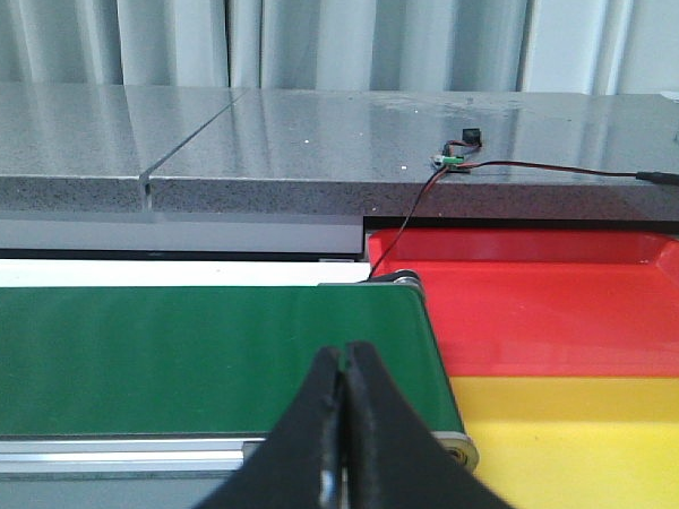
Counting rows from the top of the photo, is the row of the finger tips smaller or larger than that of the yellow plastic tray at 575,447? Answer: smaller
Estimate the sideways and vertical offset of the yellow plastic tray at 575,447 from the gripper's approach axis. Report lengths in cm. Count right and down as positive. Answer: +14.4, +18.0
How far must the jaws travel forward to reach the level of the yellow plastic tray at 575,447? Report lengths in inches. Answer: 7.5
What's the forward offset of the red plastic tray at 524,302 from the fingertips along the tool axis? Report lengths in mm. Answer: 371
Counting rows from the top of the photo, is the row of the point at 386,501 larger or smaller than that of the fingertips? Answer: larger
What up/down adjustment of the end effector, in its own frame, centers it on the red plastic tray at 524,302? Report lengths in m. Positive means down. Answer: +0.171
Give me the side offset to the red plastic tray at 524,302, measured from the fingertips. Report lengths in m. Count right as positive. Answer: +0.165
